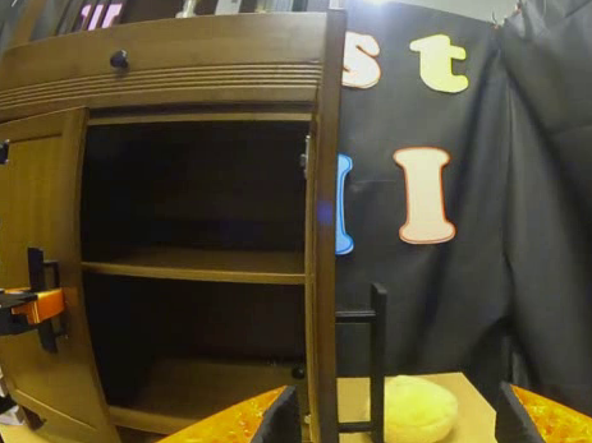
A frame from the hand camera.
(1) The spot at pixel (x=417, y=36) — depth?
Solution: Estimated at 1.28 meters.
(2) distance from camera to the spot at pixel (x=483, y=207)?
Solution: The camera is 1.23 meters from the spot at pixel (x=483, y=207).
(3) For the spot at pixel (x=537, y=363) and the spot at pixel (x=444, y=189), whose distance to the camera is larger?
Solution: The spot at pixel (x=444, y=189) lies farther out.
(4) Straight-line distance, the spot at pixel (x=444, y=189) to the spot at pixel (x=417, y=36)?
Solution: Looks like 0.65 meters.
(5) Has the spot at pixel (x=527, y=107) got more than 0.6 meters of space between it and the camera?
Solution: yes
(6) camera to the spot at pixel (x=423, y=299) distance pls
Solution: 1.19 meters, roughly.
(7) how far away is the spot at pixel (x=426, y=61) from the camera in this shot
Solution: About 1.27 meters.
